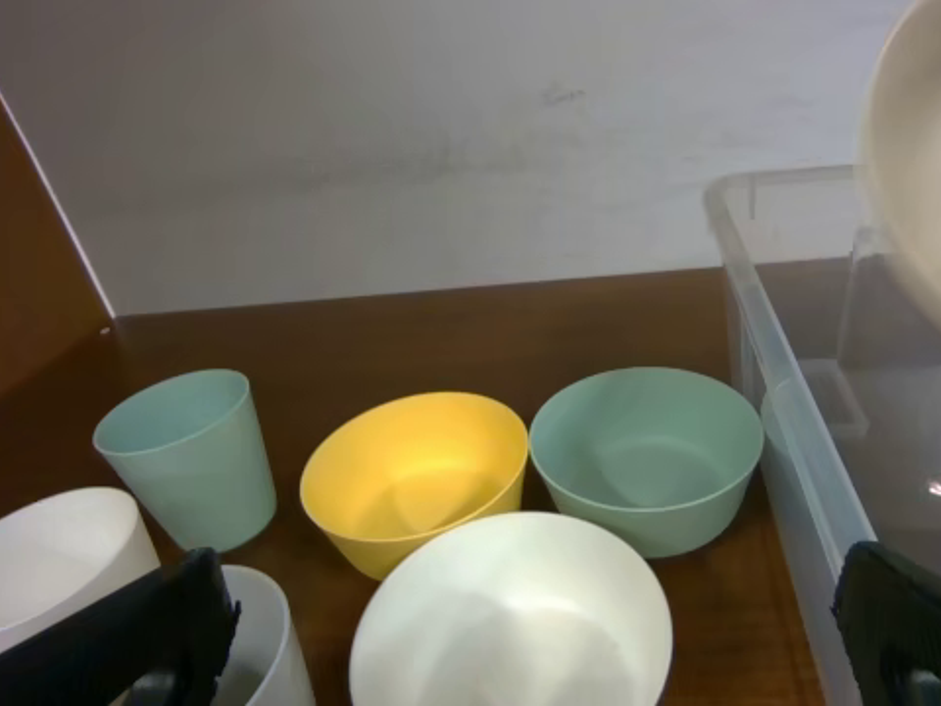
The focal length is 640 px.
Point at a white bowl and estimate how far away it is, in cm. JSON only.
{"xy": [514, 618], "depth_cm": 28.3}
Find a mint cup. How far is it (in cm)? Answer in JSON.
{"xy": [645, 434], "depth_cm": 38.8}
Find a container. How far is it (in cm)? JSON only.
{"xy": [414, 469], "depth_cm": 38.8}
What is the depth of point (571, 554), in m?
0.28
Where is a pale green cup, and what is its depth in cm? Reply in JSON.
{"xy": [189, 477], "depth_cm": 31.4}
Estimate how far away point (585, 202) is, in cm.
59.3
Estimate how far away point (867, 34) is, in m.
0.50
